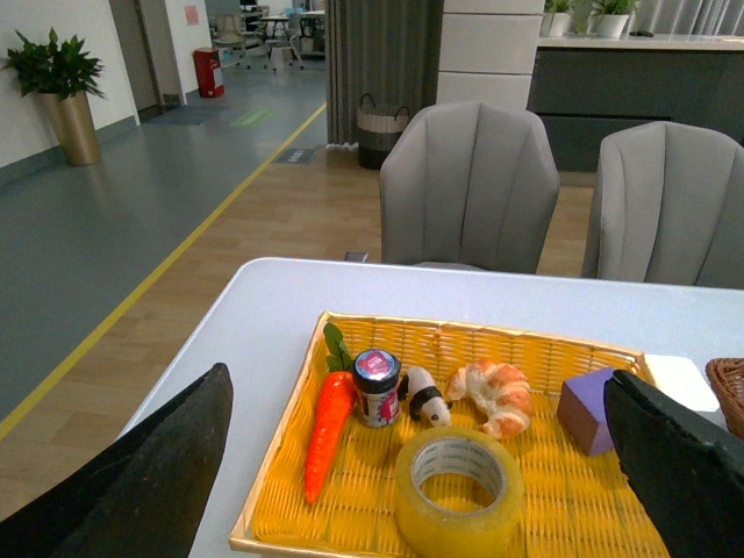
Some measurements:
How far am I from the tape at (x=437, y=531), measured at the fingertips, in cm? Tell me briefly.
Answer: The tape is 31.5 cm away.
